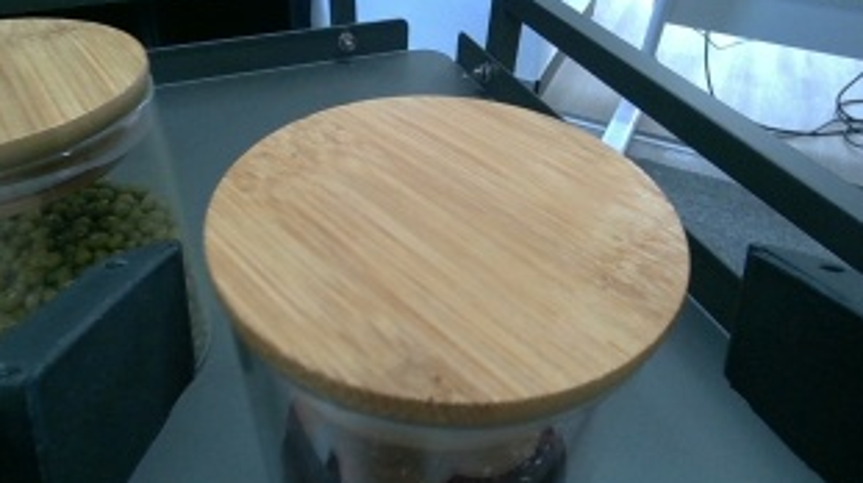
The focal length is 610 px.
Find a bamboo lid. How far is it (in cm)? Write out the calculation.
Pixel: (448, 248)
Edges: (209, 260), (686, 260)
Size in the image = 686 - 209 = 477 px
Actual size ≈ 6.1 cm
Depth = focal length · actual size / size in the image = 610 · 6.1 / 477 = 7.8 cm
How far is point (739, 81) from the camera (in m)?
1.86
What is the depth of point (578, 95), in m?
1.76
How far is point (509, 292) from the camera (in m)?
0.07
